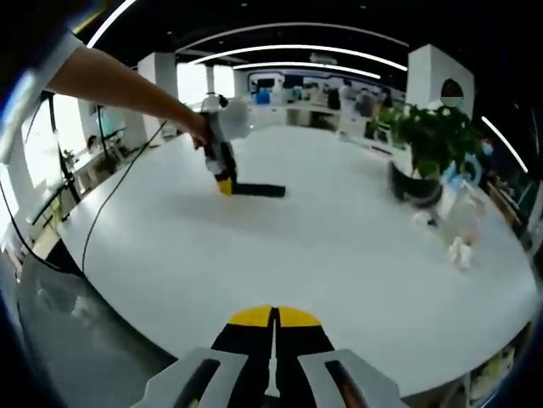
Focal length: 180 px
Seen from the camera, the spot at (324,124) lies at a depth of 444.5cm.
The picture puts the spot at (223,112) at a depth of 25.7cm.
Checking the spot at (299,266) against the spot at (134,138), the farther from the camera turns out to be the spot at (134,138).
